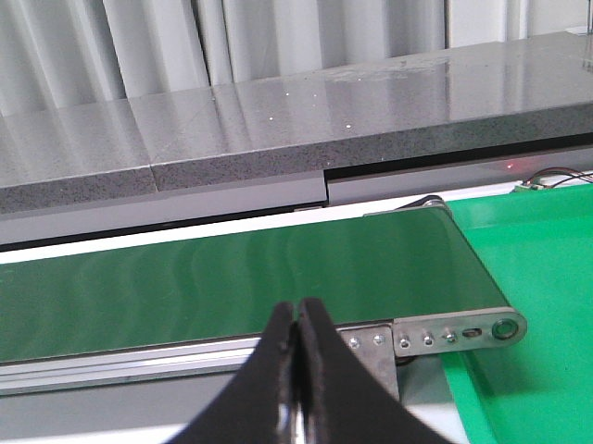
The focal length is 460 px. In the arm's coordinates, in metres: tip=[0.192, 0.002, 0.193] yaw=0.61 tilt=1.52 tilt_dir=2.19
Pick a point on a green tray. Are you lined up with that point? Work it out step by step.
Green tray: pixel (525, 392)
Spot straight below the gripper: below the picture
Error right in the picture ≈ 0.127 m
Error up in the picture ≈ 0.142 m
Picture right, in the arm's axes = (cos(yaw), sin(yaw)) = (cos(0.61), sin(0.61)) = (0.820, 0.573)
Picture up, in the arm's axes = (-sin(yaw), cos(yaw)) = (-0.573, 0.820)
Move = error right × picture right + error up × picture up = 0.127 × (0.820, 0.573) + 0.142 × (-0.573, 0.820) = (0.023, 0.189) m
New position = tip + move = (0.192, 0.002) + (0.023, 0.189) = (0.215, 0.191) m
Length of the move = √(0.023² + 0.189²) = 0.190 m
Lined up (within 0.02 m)? 0.190 ≥ 0.02, so no
